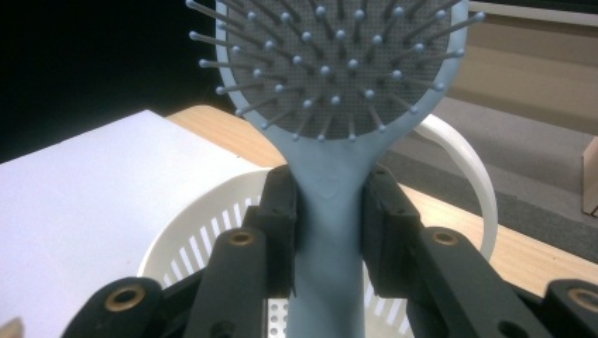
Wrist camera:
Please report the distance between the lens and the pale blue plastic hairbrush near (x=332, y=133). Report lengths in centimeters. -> 8.6cm
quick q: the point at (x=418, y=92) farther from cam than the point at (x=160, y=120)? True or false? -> False
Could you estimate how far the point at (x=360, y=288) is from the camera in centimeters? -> 9.7cm
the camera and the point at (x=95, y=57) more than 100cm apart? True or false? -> False
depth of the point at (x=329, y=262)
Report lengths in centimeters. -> 9.2cm
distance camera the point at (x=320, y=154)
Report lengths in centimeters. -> 8.8cm
